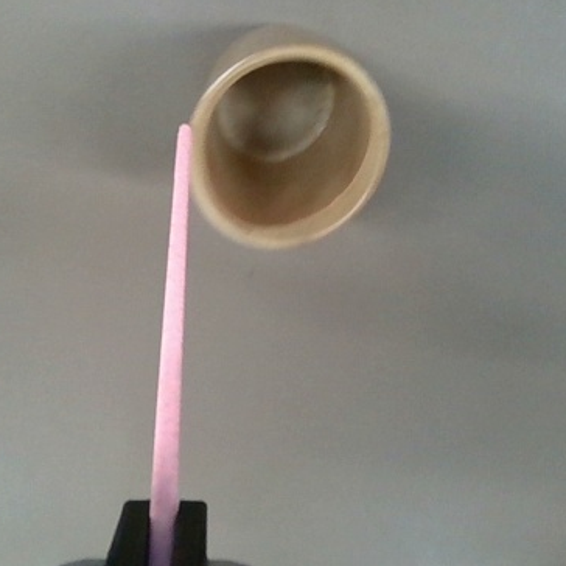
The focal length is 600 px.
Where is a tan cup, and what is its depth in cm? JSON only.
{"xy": [291, 123], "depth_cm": 35.2}
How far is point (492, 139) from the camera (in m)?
0.356
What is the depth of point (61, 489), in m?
0.525
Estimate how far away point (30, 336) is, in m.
0.449
